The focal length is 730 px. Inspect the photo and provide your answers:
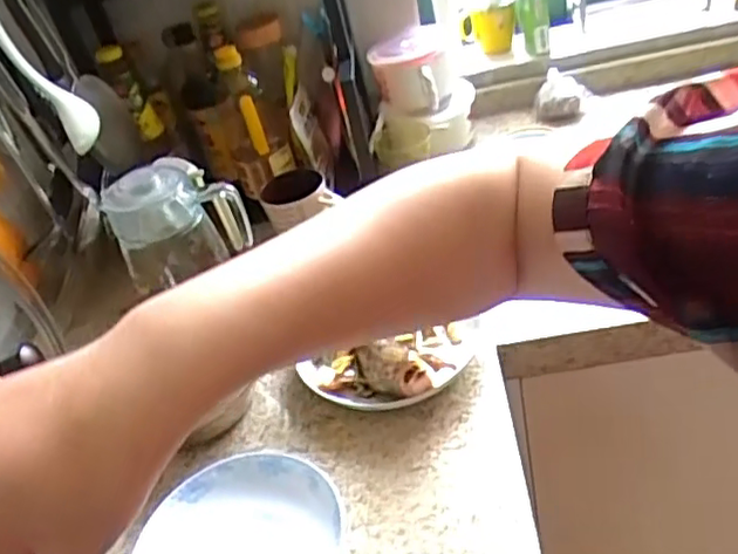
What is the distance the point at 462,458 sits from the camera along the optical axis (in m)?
0.733

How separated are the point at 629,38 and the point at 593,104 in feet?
0.693

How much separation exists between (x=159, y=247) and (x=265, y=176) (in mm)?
249

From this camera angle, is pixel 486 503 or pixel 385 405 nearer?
pixel 486 503

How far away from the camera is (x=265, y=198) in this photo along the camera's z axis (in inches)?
38.02

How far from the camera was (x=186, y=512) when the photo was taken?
28.08 inches

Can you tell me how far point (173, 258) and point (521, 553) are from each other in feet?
1.809

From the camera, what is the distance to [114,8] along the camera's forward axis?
111.5 cm

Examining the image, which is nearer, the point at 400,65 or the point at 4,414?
the point at 4,414

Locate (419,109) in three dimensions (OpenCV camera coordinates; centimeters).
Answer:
(8.1, -26.5, 115.1)

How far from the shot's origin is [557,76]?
125.2 cm

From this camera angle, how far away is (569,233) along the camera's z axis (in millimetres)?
308

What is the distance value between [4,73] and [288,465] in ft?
1.742

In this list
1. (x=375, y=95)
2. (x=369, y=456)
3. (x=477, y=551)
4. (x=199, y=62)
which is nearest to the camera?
(x=477, y=551)

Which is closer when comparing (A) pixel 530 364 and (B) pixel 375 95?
(A) pixel 530 364

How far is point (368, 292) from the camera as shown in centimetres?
30.8

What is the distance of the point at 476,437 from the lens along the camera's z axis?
75.3 centimetres

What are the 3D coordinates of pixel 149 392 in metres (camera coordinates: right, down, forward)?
(-0.076, 0.040, 0.256)

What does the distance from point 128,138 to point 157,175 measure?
0.167 m

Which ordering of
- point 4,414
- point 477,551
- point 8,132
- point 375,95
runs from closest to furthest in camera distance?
1. point 4,414
2. point 477,551
3. point 8,132
4. point 375,95

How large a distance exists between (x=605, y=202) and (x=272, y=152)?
0.844 meters

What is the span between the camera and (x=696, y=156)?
0.864 ft

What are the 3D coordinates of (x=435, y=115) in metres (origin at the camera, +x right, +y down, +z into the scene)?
(0.103, -0.252, 1.132)
